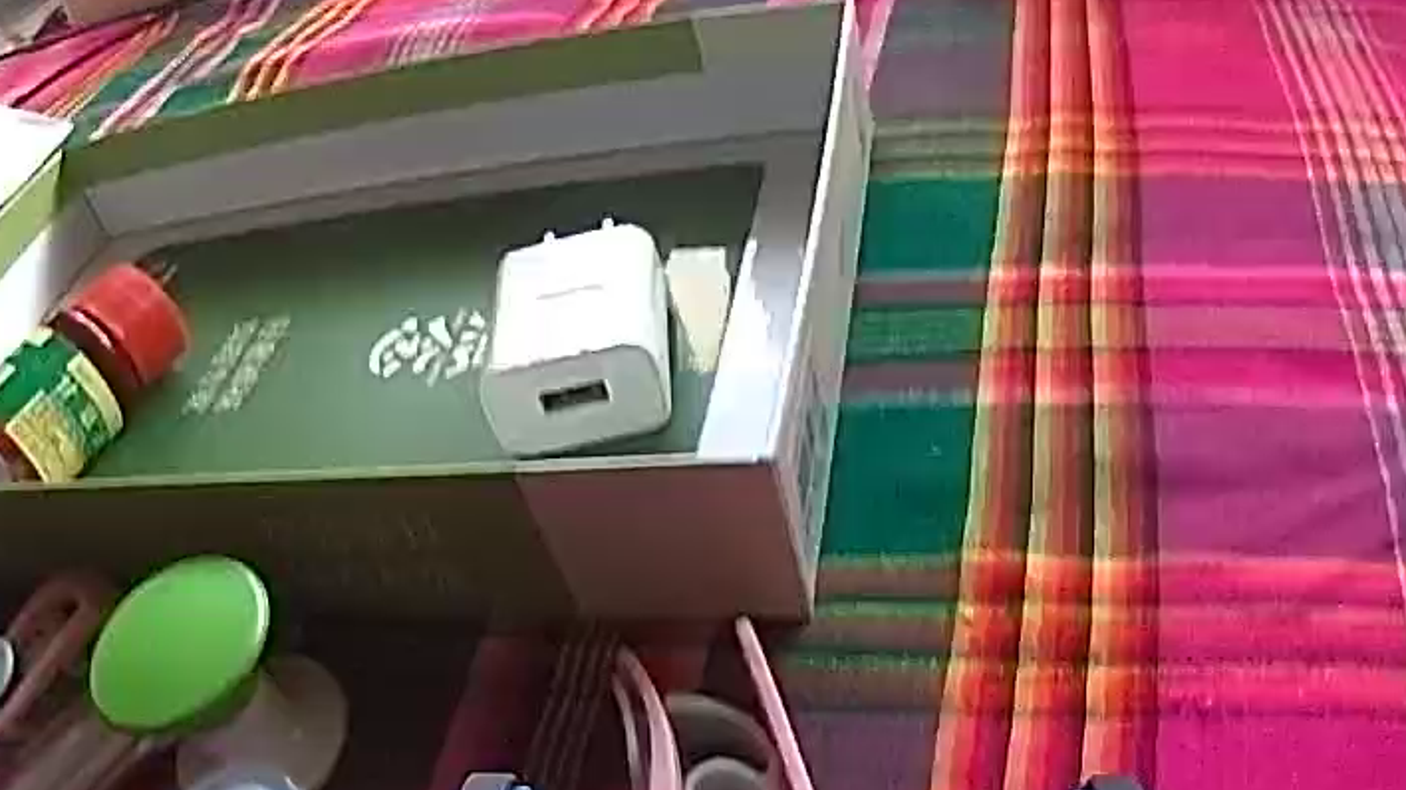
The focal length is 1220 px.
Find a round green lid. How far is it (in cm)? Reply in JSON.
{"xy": [179, 646], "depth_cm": 17.0}
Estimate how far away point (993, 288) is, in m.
0.24
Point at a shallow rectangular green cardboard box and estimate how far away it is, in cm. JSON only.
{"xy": [324, 536], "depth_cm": 19.0}
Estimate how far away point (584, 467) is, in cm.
17.1
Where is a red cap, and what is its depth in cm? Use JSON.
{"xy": [128, 320], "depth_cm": 24.7}
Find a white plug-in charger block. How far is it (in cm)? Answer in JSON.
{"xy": [576, 342], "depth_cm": 21.3}
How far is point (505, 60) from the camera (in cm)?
28.3
